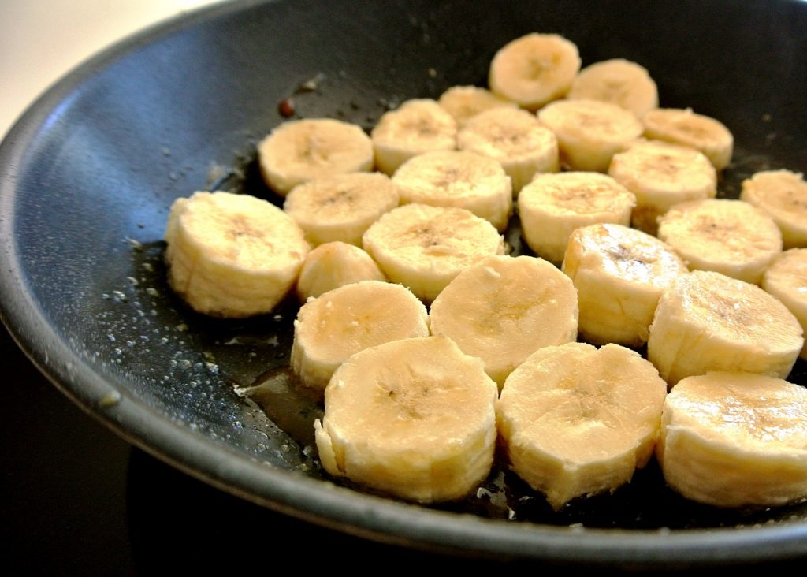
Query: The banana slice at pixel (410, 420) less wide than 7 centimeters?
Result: Yes.
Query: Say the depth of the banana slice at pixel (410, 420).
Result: 21 centimeters.
